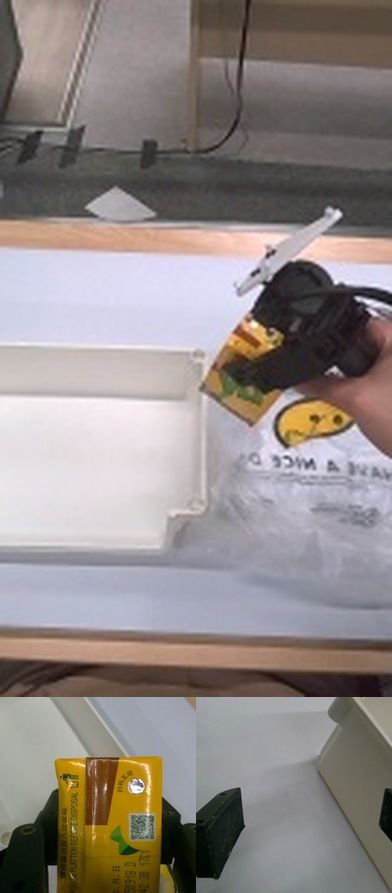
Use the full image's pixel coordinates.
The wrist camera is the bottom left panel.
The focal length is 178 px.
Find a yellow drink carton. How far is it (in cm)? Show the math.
Position in the image: (109, 819)
Opposite edges: (58, 824), (161, 824)
Size in pixels = 161 - 58 = 103 px
True size ≈ 4.3 cm
Distance from the camera = focal length * true size / size in pixels = 178 * 4.3 / 103 = 7.4 cm
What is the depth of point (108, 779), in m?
0.074
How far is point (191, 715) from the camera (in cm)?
35.5
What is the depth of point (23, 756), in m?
0.313
